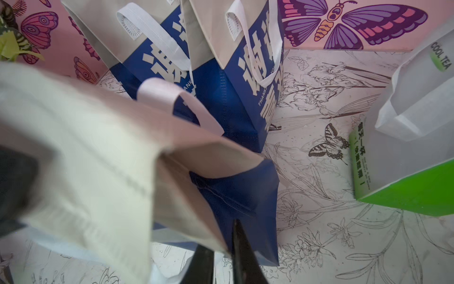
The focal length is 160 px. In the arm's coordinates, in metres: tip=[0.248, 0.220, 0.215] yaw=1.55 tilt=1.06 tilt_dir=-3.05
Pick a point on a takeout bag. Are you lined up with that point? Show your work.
Takeout bag: pixel (126, 161)
Where the gripper would land if lowered straight down: (247, 245)
Gap right in the image ≈ -0.016 m
Gap up in the image ≈ 0.010 m
Image right, in the arm's axes = (cos(yaw), sin(yaw)) = (cos(1.55), sin(1.55)) = (0.021, 1.000)
Image up, in the arm's axes = (-sin(yaw), cos(yaw)) = (-1.000, 0.021)
Move = gap right * image right + gap up * image up = -0.016 * (0.021, 1.000) + 0.010 * (-1.000, 0.021) = (-0.010, -0.016) m
Goal = tip + move = (0.248, 0.220) + (-0.010, -0.016) = (0.238, 0.204) m
Distance to move = sqrt((-0.010)^2 + (-0.016)^2) = 0.019 m
Lined up (within 0.02 m)? 0.019 < 0.02, so yes
